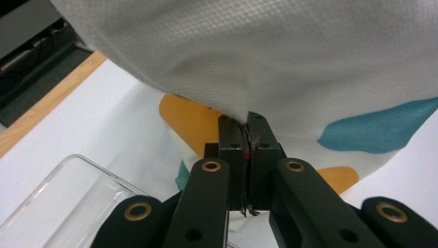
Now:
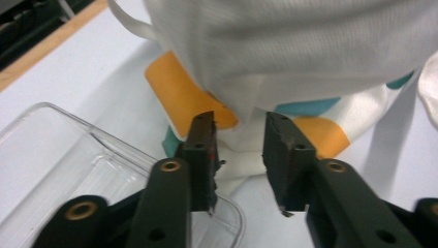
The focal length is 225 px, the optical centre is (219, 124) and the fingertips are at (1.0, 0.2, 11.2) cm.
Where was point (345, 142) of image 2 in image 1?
[354, 179]
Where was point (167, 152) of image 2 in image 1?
[180, 187]
